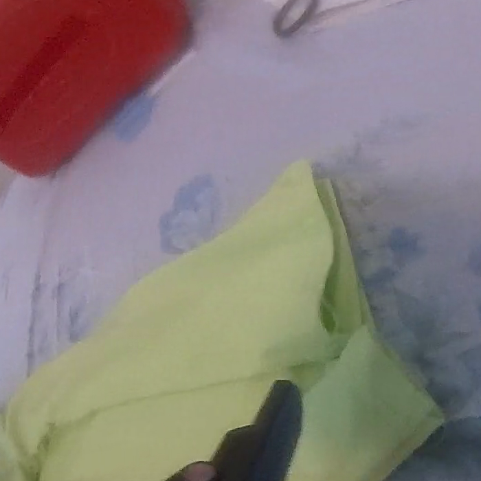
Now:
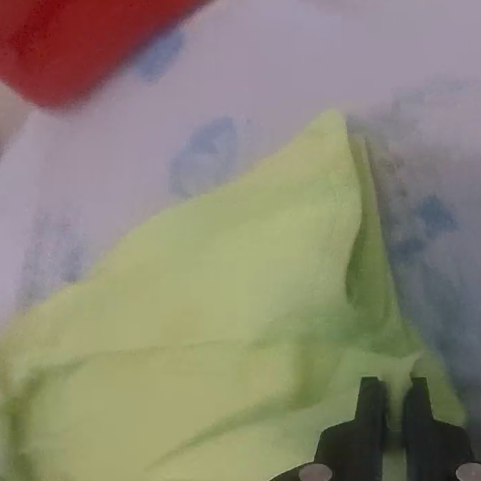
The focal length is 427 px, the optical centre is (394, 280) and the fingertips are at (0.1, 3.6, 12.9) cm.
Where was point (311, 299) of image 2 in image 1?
[296, 332]
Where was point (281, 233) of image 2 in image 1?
[268, 277]
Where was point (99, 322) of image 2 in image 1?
[109, 374]
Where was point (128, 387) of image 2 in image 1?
[145, 429]
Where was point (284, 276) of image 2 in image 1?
[276, 313]
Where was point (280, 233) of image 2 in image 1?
[268, 276]
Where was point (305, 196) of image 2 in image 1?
[282, 241]
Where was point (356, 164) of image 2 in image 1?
[325, 207]
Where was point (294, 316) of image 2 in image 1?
[282, 349]
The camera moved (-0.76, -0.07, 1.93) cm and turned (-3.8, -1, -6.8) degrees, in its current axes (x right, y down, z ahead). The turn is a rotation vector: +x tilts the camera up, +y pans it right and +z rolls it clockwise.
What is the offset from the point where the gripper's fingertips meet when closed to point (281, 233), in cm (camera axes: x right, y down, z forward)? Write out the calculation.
Match in image 1: (268, 277)
Lens distortion: small
With the camera's turn undone = (268, 277) rotated by (3.8, 1, 6.8) degrees = (278, 234)
Shift in x = 278 - 281 = -3 px, too small to triangulate
Estimated depth ≈ 18.4 cm
Right of the camera ≈ -5.0 cm
Down from the camera ≈ -2.1 cm
Offset = (right, down, depth) - fingertips = (-5.0, -2.1, 18.4) - (0.1, 3.6, 12.9) = (-5.1, -5.7, 5.5) cm
Between the fingers? no
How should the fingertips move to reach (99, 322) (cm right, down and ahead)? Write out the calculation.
Match in image 1: (109, 374)
Lens distortion: too large to triangulate
Estimated depth ≈ 21.7 cm
Right of the camera ≈ -18.3 cm
Down from the camera ≈ 2.6 cm
Offset = (right, down, depth) - fingertips = (-18.3, 2.6, 21.7) - (0.1, 3.6, 12.9) = (-18.4, -1.0, 8.8) cm
Between the fingers? no
